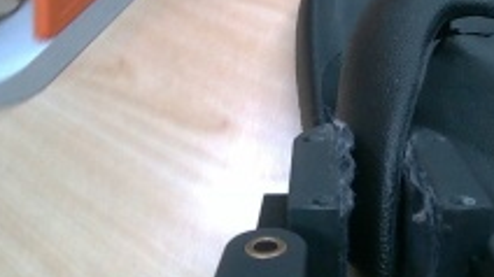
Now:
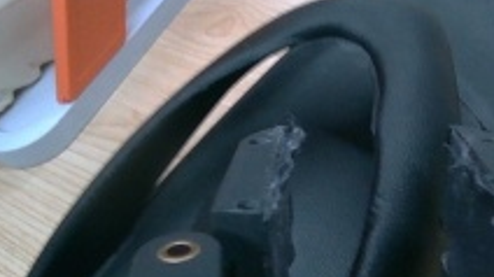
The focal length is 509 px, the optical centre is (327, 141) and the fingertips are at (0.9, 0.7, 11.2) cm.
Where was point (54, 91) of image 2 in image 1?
[32, 25]
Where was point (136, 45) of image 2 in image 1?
out of view
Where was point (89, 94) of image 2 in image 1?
[72, 32]
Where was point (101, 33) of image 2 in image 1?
out of view
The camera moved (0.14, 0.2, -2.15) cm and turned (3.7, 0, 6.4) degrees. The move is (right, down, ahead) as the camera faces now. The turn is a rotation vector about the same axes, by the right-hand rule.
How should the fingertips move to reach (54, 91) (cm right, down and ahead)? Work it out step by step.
Same point in image 1: (32, 25)
Lens distortion: small
Without the rotation = (32, 25) rotated by (-3.7, 0, -6.4) degrees = (26, 92)
Disparity in x = 26 − 54 = -28 px
Pixels from centre = 26 − 327 = -301 px
Depth = (focal length × move right − pixels from centre × move ahead) / disparity = (509 × 0.14 − (-301) × (-2.15)) / (-28) = (71.26 − 647.15) / (-28) = -575.89 / (-28) = 20.6 cm
Right of the camera = (x − centre x) × depth / focal length = (54 − 327) × 20.6 / 509 = -11.0 cm
Down from the camera = (y − centre y) × depth / focal length = (91 − 141) × 20.6 / 509 = -2.0 cm
Offset = (right, down, depth) − fingertips = (-11.0, -2.0, 20.6) − (0.9, 0.7, 11.2) = (-11.9, -2.7, 9.4) cm
Between the fingers? no
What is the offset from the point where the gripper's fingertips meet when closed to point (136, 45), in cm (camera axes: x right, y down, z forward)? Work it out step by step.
Same point in image 1: out of view, so can't triangulate
Depth by eye ≈ 22.5 cm
Right of the camera = (x − centre x) × depth / focal length = (136 − 327) × 22.5 / 509 = -8.4 cm
Down from the camera = (y − centre y) × depth / focal length = (45 − 141) × 22.5 / 509 = -4.2 cm
Offset = (right, down, depth) − fingertips = (-8.4, -4.2, 22.5) − (0.9, 0.7, 11.2) = (-9.3, -4.9, 11.3) cm
Between the fingers? no
